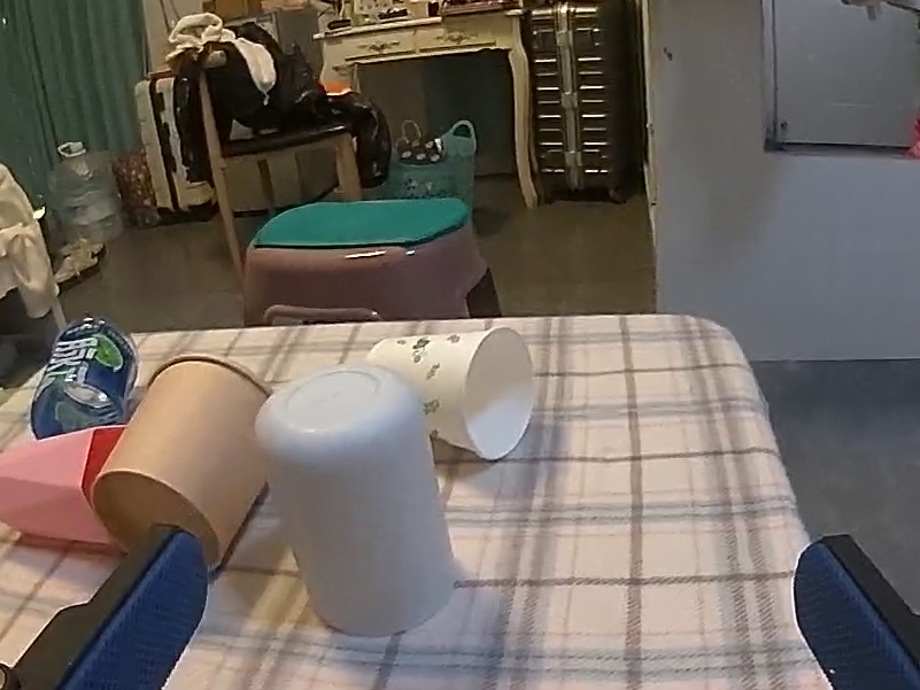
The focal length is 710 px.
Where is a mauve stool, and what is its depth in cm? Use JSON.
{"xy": [329, 260], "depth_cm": 89.5}
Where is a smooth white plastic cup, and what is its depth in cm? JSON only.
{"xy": [354, 488], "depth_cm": 25.5}
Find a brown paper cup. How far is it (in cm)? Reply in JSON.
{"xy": [188, 457], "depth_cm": 30.6}
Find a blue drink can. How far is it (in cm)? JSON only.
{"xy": [86, 384], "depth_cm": 39.3}
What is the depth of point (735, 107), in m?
1.203
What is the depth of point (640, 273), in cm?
192.5
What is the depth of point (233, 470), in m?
0.327
